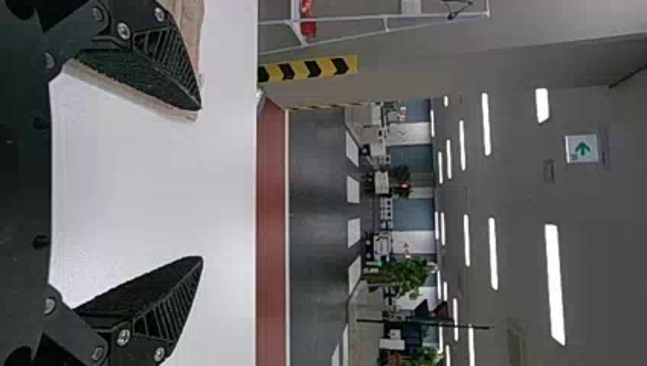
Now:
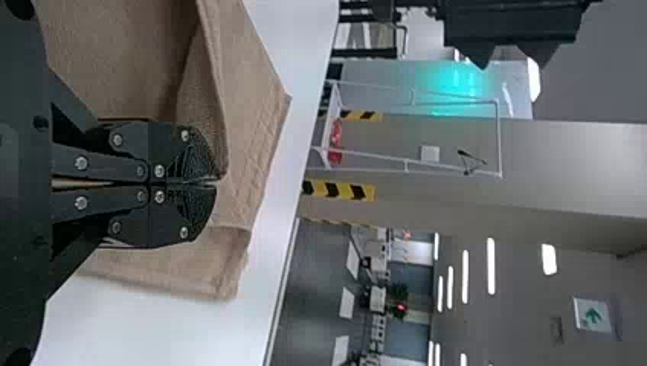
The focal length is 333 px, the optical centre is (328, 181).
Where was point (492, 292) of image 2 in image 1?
[488, 152]
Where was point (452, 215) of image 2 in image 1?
[441, 72]
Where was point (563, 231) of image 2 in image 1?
[557, 66]
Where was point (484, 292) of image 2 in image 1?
[481, 155]
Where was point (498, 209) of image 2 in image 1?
[487, 54]
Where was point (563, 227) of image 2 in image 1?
[557, 62]
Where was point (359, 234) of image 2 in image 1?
[353, 121]
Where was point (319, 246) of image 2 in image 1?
[315, 137]
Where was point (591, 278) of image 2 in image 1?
[583, 114]
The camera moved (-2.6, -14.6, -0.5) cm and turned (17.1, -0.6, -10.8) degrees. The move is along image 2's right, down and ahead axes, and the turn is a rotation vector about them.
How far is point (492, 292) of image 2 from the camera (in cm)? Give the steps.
Same point in image 1: (488, 152)
Lens distortion: small
Corrected for the turn = (488, 152) rotated by (-17.1, 0.6, 10.8) degrees = (491, 285)
Disparity in y = 285 − 292 = -7 px, too small to triangulate
Depth by eye ≈ 591.6 cm
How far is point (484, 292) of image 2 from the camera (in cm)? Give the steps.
Same point in image 1: (481, 155)
Lens distortion: small
Corrected for the turn = (481, 155) rotated by (-17.1, 0.6, 10.8) degrees = (483, 286)
Disparity in y = 286 − 292 = -6 px, too small to triangulate
Depth by eye ≈ 639.4 cm
